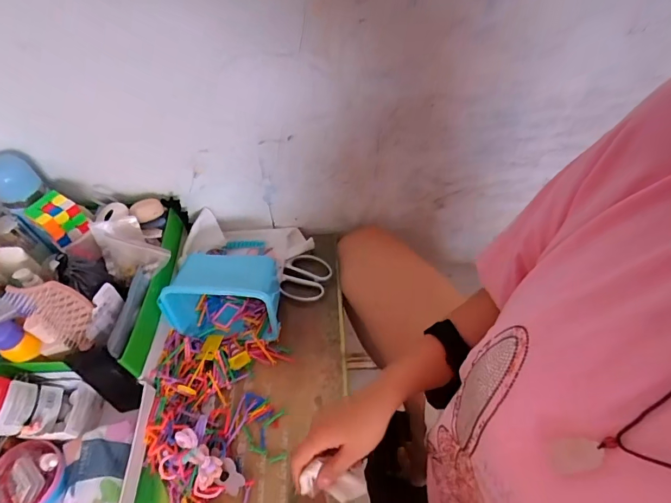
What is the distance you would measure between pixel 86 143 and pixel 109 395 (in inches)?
17.29

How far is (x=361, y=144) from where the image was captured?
0.642 m

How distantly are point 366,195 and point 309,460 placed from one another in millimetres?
448

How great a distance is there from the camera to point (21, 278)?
559 mm

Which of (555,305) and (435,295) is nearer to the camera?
(555,305)

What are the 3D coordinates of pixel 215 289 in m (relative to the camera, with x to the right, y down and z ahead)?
(-0.174, 0.055, 0.588)

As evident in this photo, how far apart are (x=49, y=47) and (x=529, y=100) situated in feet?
2.296

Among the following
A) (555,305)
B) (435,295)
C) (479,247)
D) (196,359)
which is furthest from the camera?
(479,247)

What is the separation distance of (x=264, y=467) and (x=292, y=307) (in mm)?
255

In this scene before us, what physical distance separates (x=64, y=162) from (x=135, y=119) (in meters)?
0.163

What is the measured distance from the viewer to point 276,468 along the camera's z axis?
21.86 inches

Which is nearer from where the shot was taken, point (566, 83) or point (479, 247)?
point (566, 83)

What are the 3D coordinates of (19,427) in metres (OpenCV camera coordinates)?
(-0.396, 0.221, 0.510)

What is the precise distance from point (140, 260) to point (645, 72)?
0.753 meters

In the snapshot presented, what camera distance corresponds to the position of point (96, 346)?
53.7cm

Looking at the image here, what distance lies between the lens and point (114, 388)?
563 mm

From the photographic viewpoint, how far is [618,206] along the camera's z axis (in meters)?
0.236

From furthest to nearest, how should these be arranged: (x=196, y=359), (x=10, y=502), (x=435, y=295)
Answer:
(x=435, y=295) → (x=196, y=359) → (x=10, y=502)

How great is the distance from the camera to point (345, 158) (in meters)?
0.664

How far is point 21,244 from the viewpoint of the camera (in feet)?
2.044

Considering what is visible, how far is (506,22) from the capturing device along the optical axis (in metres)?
0.506

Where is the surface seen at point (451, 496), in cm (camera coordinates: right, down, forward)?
(10.8, 23.0, 38.1)
